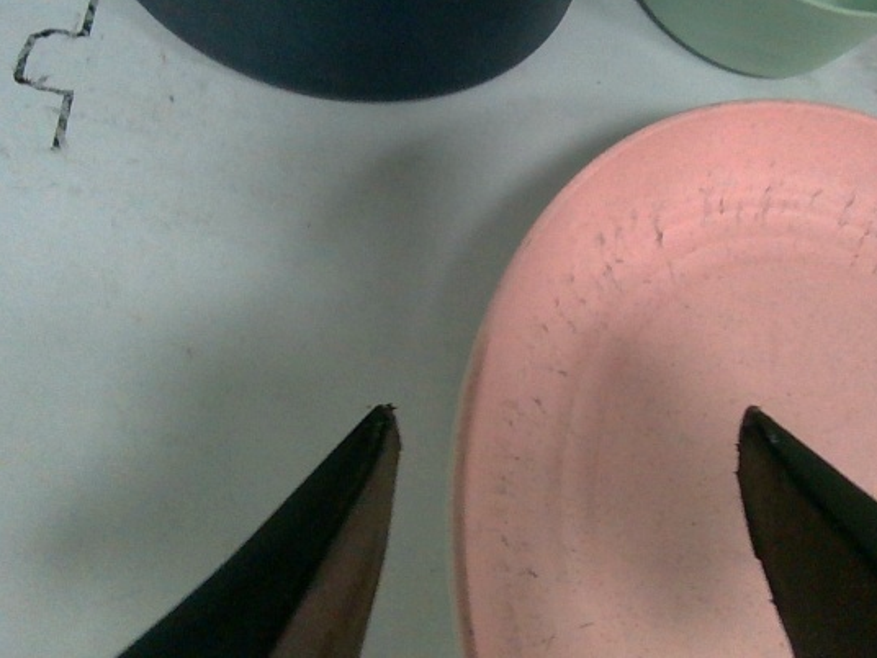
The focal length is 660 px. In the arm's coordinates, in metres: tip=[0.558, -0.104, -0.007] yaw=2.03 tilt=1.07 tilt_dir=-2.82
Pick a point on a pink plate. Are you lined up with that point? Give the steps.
Pink plate: pixel (802, 261)
Going straight down, the gripper lands at: (494, 464)
Offset right in the image ~ 0.099 m
Offset up in the image ~ 0.072 m
Image right, in the arm's axes = (cos(yaw), sin(yaw)) = (cos(2.03), sin(2.03)) = (-0.443, 0.896)
Image up, in the arm's axes = (-sin(yaw), cos(yaw)) = (-0.896, -0.443)
Move = offset right * image right + offset up * image up = 0.099 * (-0.443, 0.896) + 0.072 * (-0.896, -0.443) = (-0.108, 0.057) m
New position = tip + move = (0.558, -0.104) + (-0.108, 0.057) = (0.450, -0.047) m
Distance to move = sqrt((-0.108)**2 + 0.057**2) = 0.122 m
Lined up (within 0.02 m)? 0.122 >= 0.02, so no
